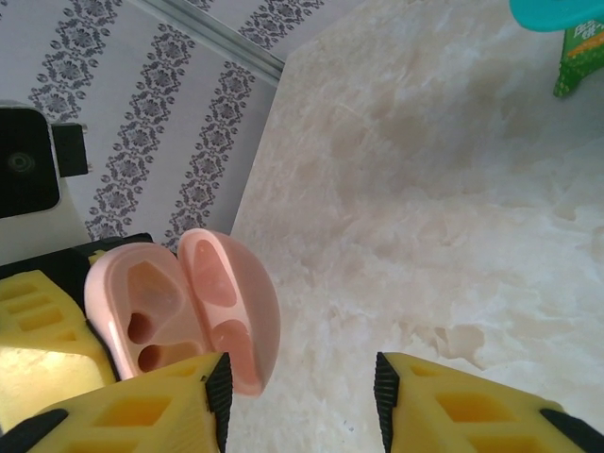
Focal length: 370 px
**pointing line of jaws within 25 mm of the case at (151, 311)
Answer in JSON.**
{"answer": false}

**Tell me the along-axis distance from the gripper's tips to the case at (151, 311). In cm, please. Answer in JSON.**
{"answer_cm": 1.0}

